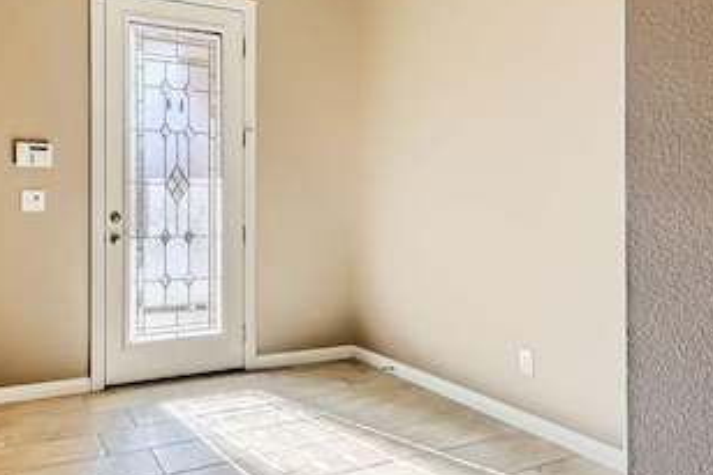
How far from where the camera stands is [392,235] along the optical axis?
3872mm

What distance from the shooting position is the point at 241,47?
3.66 meters

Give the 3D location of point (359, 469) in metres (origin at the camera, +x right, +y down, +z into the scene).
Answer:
(-0.01, 0.96, 2.50)

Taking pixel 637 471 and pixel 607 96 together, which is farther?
pixel 607 96

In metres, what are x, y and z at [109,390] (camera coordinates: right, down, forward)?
(-1.48, 0.90, 3.31)

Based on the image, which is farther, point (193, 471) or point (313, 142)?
point (313, 142)

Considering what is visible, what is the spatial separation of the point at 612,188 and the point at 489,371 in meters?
1.16

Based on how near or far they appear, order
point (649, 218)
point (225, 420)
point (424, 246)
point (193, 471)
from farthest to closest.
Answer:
point (424, 246) > point (225, 420) > point (193, 471) > point (649, 218)

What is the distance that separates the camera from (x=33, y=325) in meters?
3.10

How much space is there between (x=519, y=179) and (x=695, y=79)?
1.62 m

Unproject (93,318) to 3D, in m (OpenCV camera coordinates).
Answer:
(-1.56, 0.47, 3.25)

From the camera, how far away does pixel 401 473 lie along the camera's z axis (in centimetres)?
248

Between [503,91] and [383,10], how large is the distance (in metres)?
1.30

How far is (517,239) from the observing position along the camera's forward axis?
9.78 feet

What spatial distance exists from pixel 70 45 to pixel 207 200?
1221mm

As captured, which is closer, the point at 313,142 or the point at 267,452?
the point at 267,452

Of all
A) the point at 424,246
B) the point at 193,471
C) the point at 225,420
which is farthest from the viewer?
the point at 424,246

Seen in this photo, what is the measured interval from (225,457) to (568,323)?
64.1 inches

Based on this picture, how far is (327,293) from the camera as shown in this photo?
4148 millimetres

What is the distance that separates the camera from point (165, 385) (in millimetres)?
3451

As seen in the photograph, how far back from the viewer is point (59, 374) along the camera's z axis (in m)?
3.19

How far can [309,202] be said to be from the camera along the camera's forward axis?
4.04 metres

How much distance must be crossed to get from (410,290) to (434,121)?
1.05 m
